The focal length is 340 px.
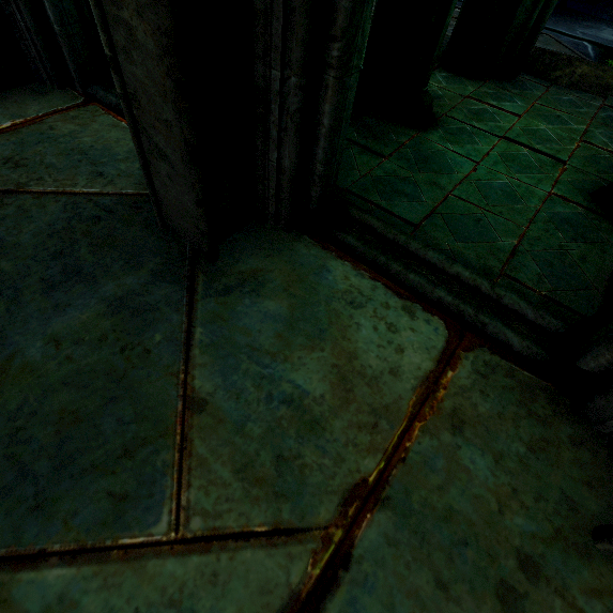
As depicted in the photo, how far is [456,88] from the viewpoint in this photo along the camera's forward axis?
5.24 meters

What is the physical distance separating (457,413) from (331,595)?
1.11 meters

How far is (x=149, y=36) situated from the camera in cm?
149

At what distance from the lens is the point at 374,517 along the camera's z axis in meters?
1.62

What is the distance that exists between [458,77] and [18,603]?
7.28m

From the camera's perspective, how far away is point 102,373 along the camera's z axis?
1.88m

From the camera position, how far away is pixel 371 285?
2.49m

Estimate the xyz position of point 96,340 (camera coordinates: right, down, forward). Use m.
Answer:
(-1.24, 0.20, 1.99)

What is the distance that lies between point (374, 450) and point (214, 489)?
0.83 m

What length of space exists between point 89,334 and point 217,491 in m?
1.20

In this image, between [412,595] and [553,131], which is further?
[553,131]

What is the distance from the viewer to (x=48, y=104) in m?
3.47

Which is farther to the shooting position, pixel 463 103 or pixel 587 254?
pixel 463 103

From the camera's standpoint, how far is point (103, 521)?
149cm

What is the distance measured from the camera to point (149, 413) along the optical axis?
1.78 m

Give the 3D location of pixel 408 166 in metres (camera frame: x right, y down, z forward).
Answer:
(1.12, -1.54, 3.82)

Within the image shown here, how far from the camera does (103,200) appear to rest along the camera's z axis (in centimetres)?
271

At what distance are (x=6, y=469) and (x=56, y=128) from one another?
3.11m

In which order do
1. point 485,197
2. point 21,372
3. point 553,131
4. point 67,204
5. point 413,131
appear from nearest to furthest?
point 21,372 → point 67,204 → point 485,197 → point 413,131 → point 553,131

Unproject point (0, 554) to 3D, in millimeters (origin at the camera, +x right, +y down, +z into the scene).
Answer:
(-1267, 1029, 1385)

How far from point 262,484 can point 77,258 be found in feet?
6.37

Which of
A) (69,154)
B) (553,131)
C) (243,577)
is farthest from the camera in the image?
(553,131)

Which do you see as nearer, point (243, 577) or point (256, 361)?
point (243, 577)
